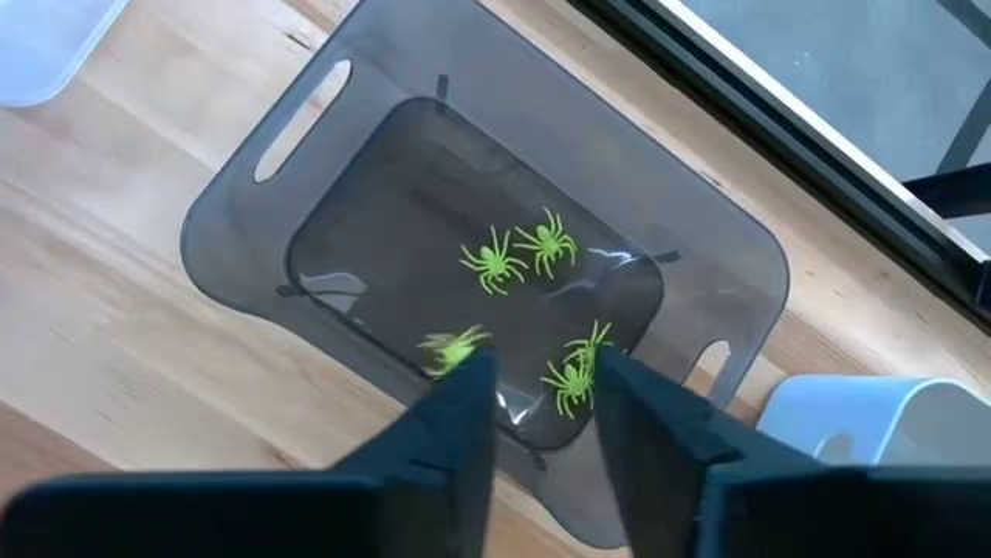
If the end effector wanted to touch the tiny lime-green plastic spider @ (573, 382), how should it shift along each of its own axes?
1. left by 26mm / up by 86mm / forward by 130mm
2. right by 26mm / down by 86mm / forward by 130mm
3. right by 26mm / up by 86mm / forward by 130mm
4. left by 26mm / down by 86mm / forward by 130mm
2
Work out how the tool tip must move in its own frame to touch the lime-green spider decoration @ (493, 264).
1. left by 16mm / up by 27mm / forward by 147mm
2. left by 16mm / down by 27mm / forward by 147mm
2
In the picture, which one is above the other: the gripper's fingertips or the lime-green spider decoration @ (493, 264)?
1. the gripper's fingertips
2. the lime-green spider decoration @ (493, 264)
2
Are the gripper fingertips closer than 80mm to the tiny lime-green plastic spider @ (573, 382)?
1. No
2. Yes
1
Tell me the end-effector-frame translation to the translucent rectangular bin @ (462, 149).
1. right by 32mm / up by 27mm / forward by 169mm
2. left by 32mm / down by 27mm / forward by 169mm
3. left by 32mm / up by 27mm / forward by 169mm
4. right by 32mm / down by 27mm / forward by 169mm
3
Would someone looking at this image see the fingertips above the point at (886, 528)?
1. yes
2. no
1
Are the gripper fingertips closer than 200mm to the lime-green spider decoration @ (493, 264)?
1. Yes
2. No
1
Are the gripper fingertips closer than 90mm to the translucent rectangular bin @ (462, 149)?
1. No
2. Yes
1
